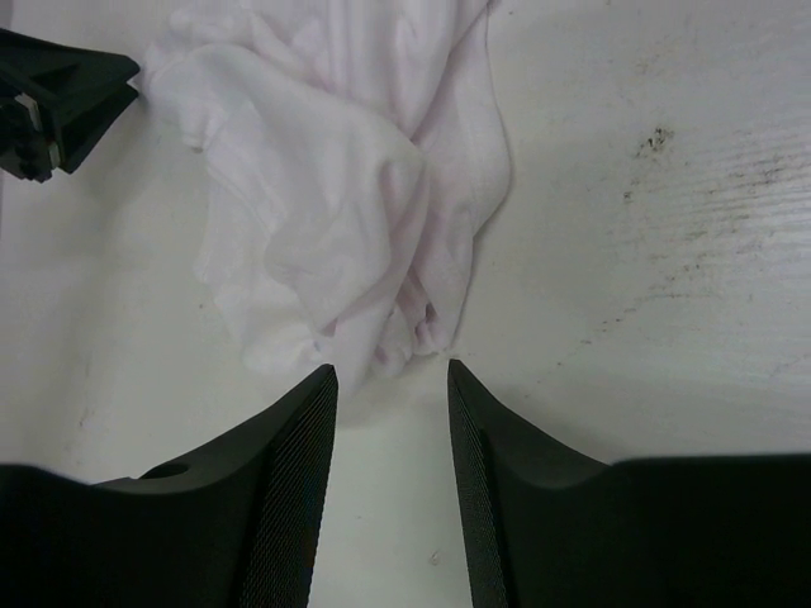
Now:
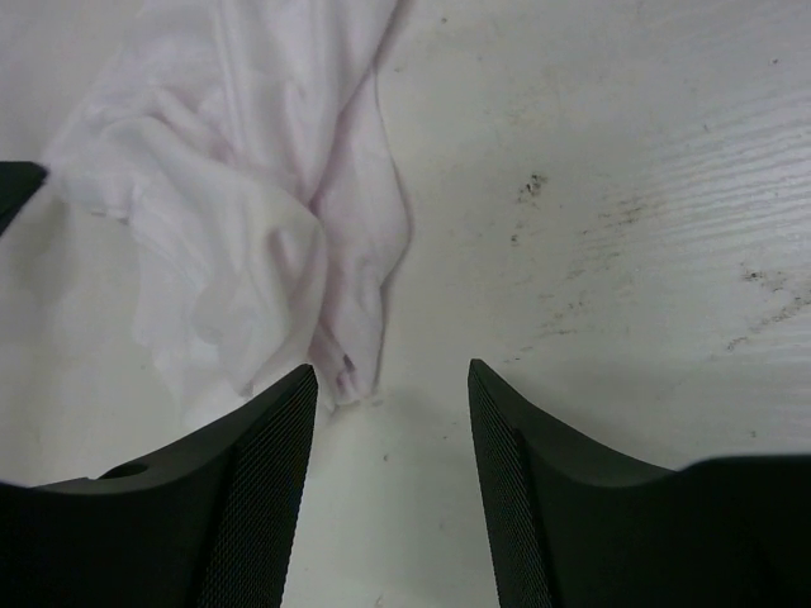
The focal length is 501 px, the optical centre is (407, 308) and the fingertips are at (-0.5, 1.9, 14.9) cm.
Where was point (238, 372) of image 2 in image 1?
[321, 309]
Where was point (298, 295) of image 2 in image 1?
[398, 234]
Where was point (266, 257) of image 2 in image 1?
[376, 188]
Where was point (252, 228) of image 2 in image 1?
[361, 158]
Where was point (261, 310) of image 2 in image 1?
[361, 243]
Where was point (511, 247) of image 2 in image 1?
[623, 204]
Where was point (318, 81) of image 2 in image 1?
[432, 18]
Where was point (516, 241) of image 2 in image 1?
[630, 197]
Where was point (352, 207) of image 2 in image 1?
[453, 151]
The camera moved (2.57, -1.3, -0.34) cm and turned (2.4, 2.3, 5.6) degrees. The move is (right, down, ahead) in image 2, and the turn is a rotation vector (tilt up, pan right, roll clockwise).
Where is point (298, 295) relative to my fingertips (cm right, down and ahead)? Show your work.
In image 1: (398, 234)
Lens distortion: small
Without the rotation = (398, 234) rotated by (-2.4, -2.3, -5.6) degrees = (372, 257)
Shift in x = 372 - 298 = 74 px
Pixels from centre = 372 - 407 = -35 px
Depth = (focal length × move right - pixels from centre × move ahead) / shift = (501 × 2.57 - (-35) × (-0.34)) / 74 = (1287.57 - 11.9) / 74 = 1275.67 / 74 = 17.2 cm
Right of the camera = (x - centre x) × depth / focal length = (298 - 407) × 17.2 / 501 = -3.7 cm
Down from the camera = (y - centre y) × depth / focal length = (295 - 308) × 17.2 / 501 = -0.4 cm
From the fingertips = (right, down, depth) - fingertips = (-3.7, -0.4, 17.2) - (-0.5, 1.9, 14.9) = (-3.2, -2.3, 2.3) cm
Between the fingers? no
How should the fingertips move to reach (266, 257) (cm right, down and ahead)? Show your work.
In image 1: (376, 188)
Lens distortion: small
Without the rotation = (376, 188) rotated by (-2.4, -2.3, -5.6) degrees = (346, 214)
Shift in x = 346 - 266 = 80 px
Pixels from centre = 346 - 407 = -61 px
Depth = (focal length × move right - pixels from centre × move ahead) / shift = (501 × 2.57 - (-61) × (-0.34)) / 80 = (1287.57 - 20.74) / 80 = 1266.83 / 80 = 15.8 cm
Right of the camera = (x - centre x) × depth / focal length = (266 - 407) × 15.8 / 501 = -4.4 cm
Down from the camera = (y - centre y) × depth / focal length = (257 - 308) × 15.8 / 501 = -1.6 cm
From the fingertips = (right, down, depth) - fingertips = (-4.4, -1.6, 15.8) - (-0.5, 1.9, 14.9) = (-3.9, -3.5, 0.9) cm
Between the fingers? no
